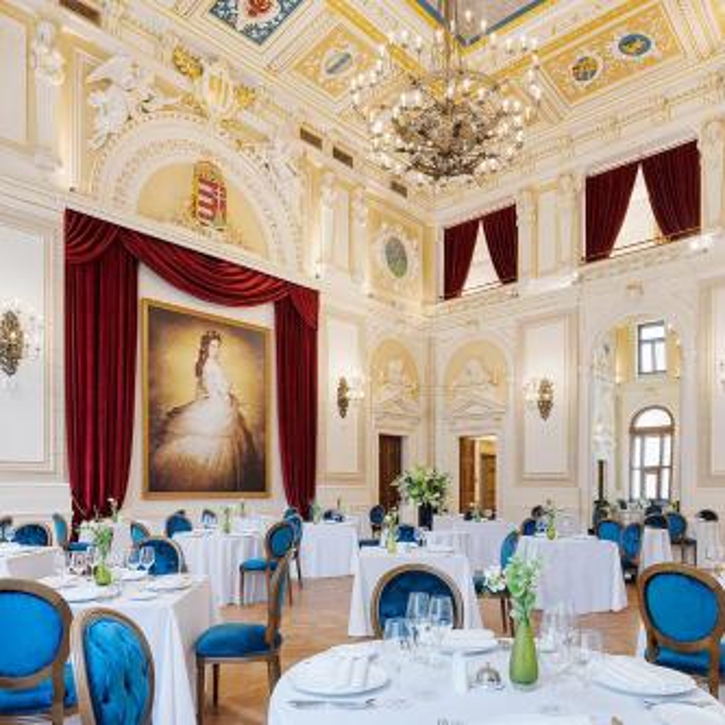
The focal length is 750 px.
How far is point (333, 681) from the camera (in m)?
2.19
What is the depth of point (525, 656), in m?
2.25
